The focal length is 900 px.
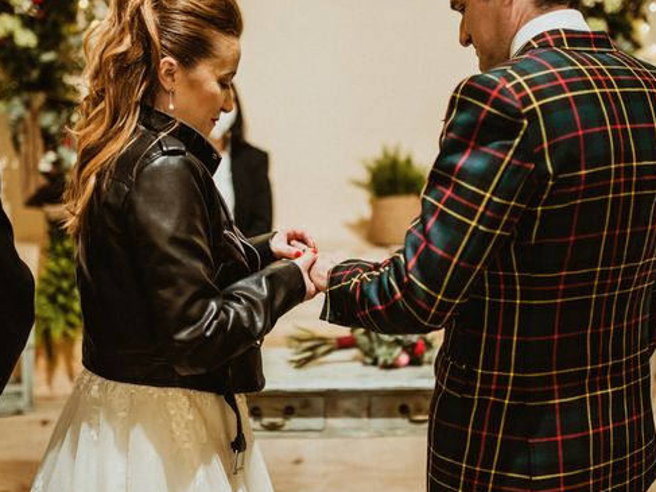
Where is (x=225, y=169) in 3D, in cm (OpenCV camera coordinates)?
(-46, -34, 402)

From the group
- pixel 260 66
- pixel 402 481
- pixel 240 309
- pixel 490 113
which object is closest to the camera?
pixel 490 113

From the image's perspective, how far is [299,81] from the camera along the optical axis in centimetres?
504

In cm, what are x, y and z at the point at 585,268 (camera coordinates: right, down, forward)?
(40, 4, 141)

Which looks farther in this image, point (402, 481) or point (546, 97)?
point (402, 481)

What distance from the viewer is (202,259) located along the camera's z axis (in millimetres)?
1511

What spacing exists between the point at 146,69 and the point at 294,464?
251cm

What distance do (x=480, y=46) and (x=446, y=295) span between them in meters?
0.46

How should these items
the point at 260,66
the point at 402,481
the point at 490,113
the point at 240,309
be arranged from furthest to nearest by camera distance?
the point at 260,66 → the point at 402,481 → the point at 240,309 → the point at 490,113

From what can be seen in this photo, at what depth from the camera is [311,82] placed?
504cm

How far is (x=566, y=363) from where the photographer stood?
1442mm

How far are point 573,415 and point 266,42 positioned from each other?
3.88 m

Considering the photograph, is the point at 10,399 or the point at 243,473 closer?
the point at 243,473

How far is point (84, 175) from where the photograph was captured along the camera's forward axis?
1.60 m

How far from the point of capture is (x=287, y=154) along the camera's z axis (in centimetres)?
508

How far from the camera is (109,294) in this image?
1.59 m

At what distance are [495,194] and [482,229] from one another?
0.05 metres

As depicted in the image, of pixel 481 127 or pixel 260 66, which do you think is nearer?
pixel 481 127

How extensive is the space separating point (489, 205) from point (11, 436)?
3.20 metres

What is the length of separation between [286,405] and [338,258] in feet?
5.07

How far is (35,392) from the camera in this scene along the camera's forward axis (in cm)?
428

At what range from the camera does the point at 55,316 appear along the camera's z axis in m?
4.12

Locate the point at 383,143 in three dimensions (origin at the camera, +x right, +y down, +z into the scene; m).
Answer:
(0.31, -0.57, 5.03)
